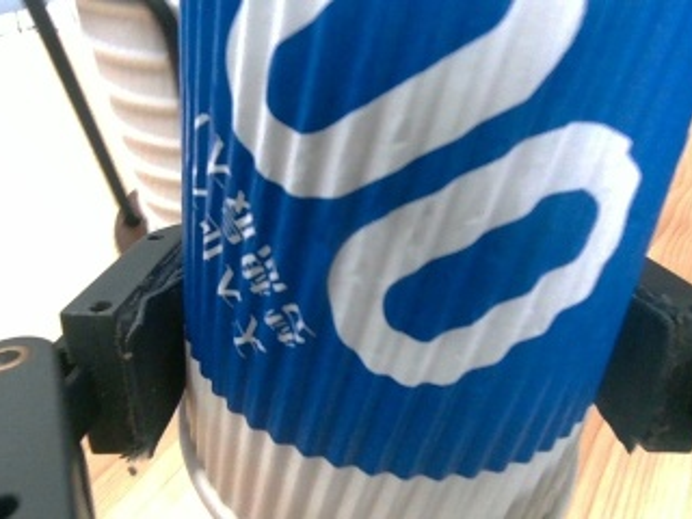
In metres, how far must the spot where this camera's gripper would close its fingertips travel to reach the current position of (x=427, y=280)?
0.058

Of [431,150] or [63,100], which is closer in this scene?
[431,150]

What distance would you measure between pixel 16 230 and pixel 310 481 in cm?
24.2

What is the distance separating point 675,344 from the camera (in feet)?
0.224

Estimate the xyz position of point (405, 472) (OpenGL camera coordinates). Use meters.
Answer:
(0.008, -0.029, -0.064)

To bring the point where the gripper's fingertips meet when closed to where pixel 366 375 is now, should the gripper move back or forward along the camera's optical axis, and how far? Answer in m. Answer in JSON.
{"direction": "back", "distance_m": 0.053}

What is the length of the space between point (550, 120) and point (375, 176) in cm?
1.8

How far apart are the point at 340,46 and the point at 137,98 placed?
0.130 metres

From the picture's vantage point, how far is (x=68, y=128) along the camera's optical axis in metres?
0.307

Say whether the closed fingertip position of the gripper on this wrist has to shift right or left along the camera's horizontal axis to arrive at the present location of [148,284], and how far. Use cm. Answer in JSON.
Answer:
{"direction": "left", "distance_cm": 4.3}

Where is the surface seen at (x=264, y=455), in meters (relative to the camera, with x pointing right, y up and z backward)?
(-0.012, -0.028, -0.067)

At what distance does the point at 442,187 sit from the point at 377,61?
14mm

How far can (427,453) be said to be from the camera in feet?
0.205

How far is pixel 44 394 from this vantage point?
0.199 feet

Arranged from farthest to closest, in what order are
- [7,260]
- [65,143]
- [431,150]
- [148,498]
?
[65,143] → [7,260] → [148,498] → [431,150]

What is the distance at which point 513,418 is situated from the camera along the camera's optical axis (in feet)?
0.202

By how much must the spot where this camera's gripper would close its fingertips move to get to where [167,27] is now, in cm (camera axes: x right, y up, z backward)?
(-5.8, 6.5, -1.6)

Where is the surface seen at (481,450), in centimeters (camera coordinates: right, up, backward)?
(1.8, -2.6, -6.3)

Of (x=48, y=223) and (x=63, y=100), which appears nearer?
(x=48, y=223)

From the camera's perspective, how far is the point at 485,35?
0.143ft

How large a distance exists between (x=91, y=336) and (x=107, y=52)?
0.372 feet

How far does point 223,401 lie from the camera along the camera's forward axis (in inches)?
2.72

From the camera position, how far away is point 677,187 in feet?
0.898

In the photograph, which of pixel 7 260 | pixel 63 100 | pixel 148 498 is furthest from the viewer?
pixel 63 100

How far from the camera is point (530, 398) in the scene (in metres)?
0.061

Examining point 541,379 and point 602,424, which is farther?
point 602,424

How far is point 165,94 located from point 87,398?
108 mm
